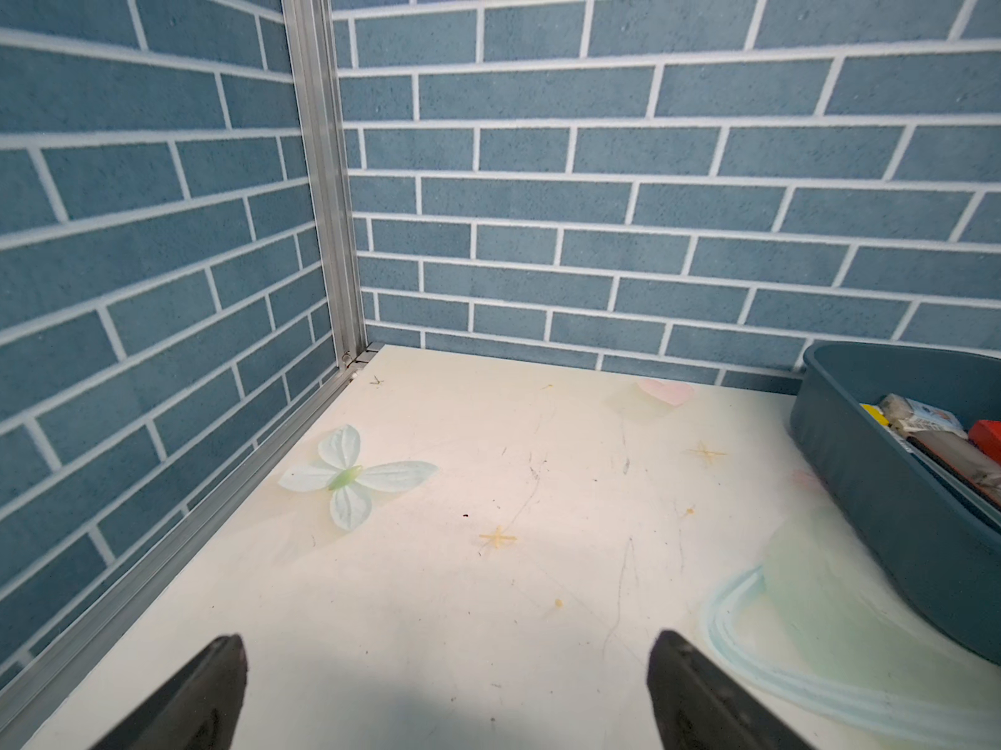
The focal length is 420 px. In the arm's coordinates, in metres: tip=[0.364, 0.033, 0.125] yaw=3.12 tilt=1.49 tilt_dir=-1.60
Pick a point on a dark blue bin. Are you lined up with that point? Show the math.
Dark blue bin: pixel (911, 539)
Where the gripper would land if lowered straight down: below the image
Gap right in the image ≈ 0.255 m
Gap up in the image ≈ 0.103 m
Image right, in the arm's axes = (cos(yaw), sin(yaw)) = (cos(3.12), sin(3.12)) = (-1.000, 0.022)
Image up, in the arm's axes = (-sin(yaw), cos(yaw)) = (-0.022, -1.000)
Move = gap right * image right + gap up * image up = 0.255 * (-1.000, 0.022) + 0.103 * (-0.022, -1.000) = (-0.257, -0.097) m
New position = tip + move = (0.364, 0.033) + (-0.257, -0.097) = (0.107, -0.064) m
Length of the move = sqrt((-0.257)^2 + (-0.097)^2) = 0.275 m
Lined up (within 0.02 m)? 0.275 >= 0.02, so no
